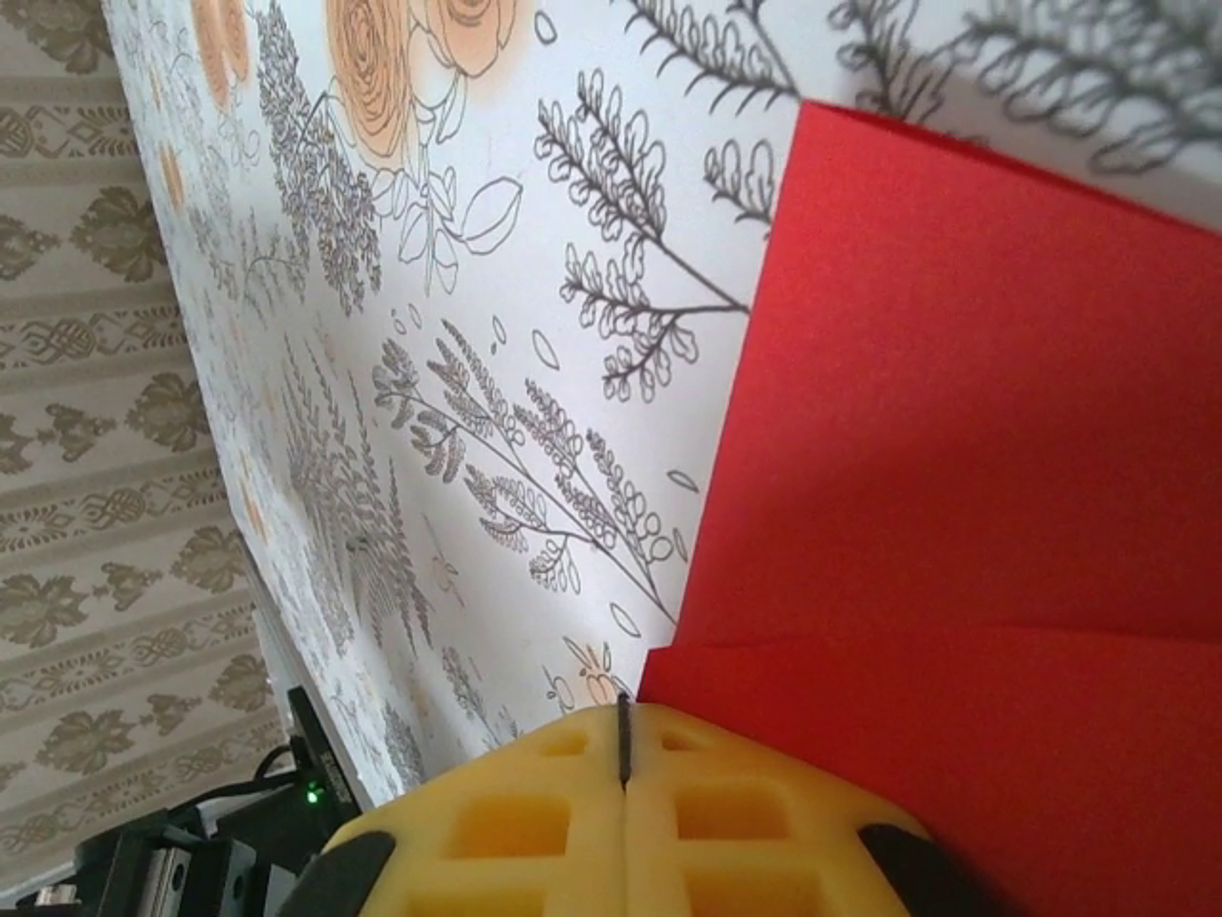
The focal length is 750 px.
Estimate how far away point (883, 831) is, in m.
0.06
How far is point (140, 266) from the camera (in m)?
0.57
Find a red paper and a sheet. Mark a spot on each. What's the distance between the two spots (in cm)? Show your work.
Red paper: at (974, 434), depth ≈ 5.1 cm
Sheet: at (464, 230), depth ≈ 10.9 cm
Offset in the image plane ≈ 5.7 cm
Depth offset = 10.9 - 5.1 = 5.8 cm
Straight-line distance = √(offset in the image plane² + depth offset²) = √(5.7² + 5.8²) = 8.1 cm
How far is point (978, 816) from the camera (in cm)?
5.9
